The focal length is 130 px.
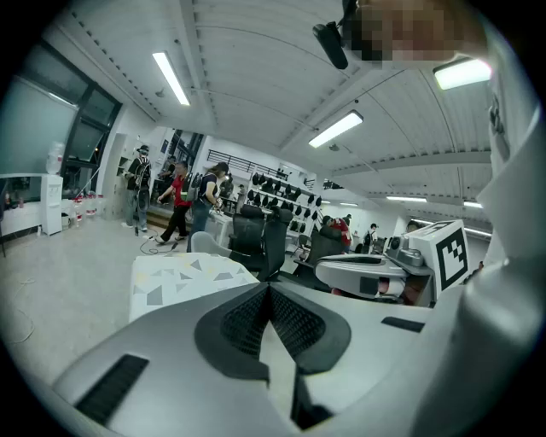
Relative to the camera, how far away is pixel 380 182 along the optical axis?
10.989 feet

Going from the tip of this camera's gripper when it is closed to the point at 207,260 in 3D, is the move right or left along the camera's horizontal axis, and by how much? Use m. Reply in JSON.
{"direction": "left", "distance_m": 0.395}

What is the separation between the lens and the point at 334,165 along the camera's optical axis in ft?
11.839

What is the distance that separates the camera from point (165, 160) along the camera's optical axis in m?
3.708

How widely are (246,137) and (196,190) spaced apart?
8.711 feet

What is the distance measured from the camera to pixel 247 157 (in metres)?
5.577

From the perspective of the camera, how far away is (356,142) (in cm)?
216.5

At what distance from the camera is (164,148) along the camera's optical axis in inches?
134.16

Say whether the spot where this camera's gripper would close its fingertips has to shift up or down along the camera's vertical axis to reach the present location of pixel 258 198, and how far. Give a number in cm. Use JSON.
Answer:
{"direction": "up", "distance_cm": 52.9}

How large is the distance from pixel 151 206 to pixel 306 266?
4228mm

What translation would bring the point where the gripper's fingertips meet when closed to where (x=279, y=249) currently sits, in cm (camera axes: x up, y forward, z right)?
(-27.4, 121.9, 8.7)

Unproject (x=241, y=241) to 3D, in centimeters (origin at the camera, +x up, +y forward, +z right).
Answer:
(-34.2, 183.7, -41.5)

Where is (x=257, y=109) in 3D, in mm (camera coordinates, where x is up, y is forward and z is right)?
(2135, 2075, -257)

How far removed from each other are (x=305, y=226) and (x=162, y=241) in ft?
11.237

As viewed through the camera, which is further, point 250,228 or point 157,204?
point 157,204

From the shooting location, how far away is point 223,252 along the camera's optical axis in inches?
46.86

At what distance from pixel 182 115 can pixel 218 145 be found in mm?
3149

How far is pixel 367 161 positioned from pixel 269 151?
273.0 cm

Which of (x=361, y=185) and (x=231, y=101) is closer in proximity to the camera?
(x=231, y=101)

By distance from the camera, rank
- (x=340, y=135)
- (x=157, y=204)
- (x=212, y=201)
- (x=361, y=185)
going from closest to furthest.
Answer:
1. (x=212, y=201)
2. (x=340, y=135)
3. (x=157, y=204)
4. (x=361, y=185)

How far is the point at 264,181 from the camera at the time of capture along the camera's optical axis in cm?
301.9

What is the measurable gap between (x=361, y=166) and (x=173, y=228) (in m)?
4.668

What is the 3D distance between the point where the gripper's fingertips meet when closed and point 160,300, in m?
0.535

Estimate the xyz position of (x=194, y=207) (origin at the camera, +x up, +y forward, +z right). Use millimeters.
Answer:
(161, 1758, -1137)

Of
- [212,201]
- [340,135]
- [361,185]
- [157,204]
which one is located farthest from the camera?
[361,185]

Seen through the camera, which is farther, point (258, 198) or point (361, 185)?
point (361, 185)

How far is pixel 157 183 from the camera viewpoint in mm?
3412
